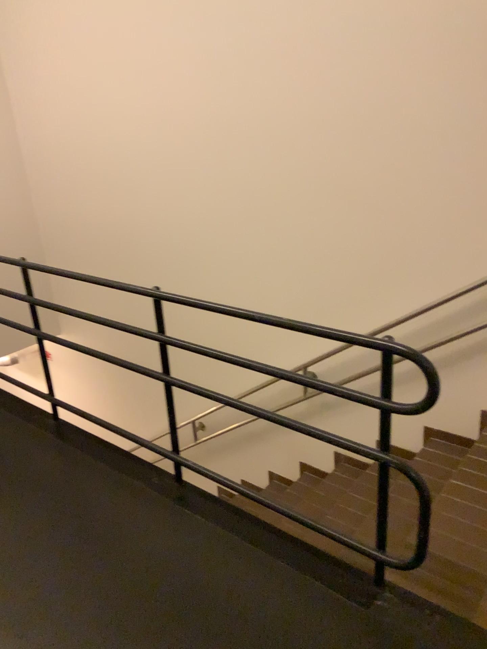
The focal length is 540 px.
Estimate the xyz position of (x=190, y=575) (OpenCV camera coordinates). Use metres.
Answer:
(-0.18, 0.89, 1.85)

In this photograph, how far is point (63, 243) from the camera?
4473 mm

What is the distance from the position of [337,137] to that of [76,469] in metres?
2.01

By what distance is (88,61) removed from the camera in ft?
11.9

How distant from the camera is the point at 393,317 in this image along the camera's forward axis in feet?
9.21

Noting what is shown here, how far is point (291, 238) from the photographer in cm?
302

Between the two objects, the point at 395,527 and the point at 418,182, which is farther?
the point at 418,182

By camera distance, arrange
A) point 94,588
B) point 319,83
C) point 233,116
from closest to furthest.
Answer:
point 94,588, point 319,83, point 233,116

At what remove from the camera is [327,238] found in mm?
2873

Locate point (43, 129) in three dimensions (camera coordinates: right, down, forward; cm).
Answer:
(-154, -145, 415)

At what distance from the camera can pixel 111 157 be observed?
3754 millimetres

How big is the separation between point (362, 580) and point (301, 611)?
248 mm

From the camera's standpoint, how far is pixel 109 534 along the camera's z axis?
206cm

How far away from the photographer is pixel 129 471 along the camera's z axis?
2.41 m

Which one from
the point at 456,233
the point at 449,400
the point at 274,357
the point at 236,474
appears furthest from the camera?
the point at 236,474

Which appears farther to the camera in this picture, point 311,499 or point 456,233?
point 311,499

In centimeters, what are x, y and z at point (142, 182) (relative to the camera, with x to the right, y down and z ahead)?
(-68, -91, 364)

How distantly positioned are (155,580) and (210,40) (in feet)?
8.79

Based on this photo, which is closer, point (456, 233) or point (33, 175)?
point (456, 233)

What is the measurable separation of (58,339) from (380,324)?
5.38 feet

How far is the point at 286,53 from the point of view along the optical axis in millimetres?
2680

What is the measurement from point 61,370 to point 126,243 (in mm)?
1323

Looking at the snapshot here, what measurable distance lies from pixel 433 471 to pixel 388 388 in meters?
1.18
